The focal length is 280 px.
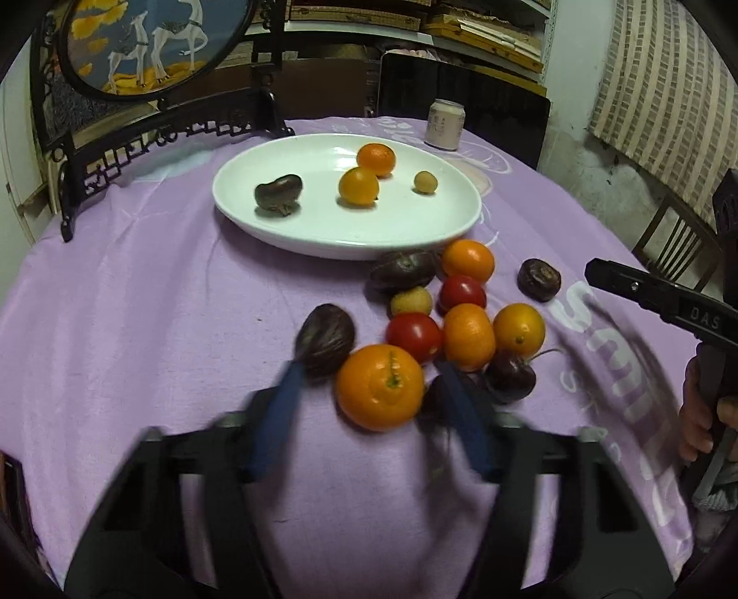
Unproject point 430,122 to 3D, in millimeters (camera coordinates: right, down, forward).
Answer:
(109, -302, 433)

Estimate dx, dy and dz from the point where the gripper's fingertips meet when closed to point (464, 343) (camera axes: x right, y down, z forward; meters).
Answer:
(0.049, -0.008, 0.008)

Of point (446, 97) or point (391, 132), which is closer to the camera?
point (391, 132)

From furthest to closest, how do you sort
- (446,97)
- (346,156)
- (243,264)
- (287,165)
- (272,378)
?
(446,97)
(346,156)
(287,165)
(243,264)
(272,378)

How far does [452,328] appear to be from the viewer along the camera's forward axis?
0.469 ft

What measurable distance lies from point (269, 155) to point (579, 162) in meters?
1.58

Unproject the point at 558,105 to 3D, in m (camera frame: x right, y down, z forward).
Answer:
(1.056, -1.043, 1.051)

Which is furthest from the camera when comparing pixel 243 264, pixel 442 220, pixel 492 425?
pixel 442 220

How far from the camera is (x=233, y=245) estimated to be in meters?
0.21

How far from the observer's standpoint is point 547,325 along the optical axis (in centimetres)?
18.7

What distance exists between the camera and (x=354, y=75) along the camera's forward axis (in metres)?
0.88

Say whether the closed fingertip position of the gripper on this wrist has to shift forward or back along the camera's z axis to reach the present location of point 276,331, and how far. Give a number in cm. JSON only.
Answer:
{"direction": "forward", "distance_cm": 2.9}

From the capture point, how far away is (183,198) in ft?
0.86

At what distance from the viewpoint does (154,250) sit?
7.62 inches

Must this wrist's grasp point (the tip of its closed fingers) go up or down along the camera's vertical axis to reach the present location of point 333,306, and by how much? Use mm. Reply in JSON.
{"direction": "up", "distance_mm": 28}

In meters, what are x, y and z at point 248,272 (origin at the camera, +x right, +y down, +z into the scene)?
(-0.085, -0.014, 0.189)

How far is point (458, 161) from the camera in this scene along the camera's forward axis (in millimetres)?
404

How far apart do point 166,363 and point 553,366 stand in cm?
24.8

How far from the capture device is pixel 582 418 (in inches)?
5.23

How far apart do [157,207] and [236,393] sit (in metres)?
0.26

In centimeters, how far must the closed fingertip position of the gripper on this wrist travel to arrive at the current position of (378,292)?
7.0

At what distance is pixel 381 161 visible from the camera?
288 millimetres

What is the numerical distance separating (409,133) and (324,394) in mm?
531

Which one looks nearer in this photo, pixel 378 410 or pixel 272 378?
pixel 378 410

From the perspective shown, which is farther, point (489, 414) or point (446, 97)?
point (446, 97)

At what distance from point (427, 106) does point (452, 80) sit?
17.0cm

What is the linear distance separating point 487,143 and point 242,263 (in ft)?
1.89
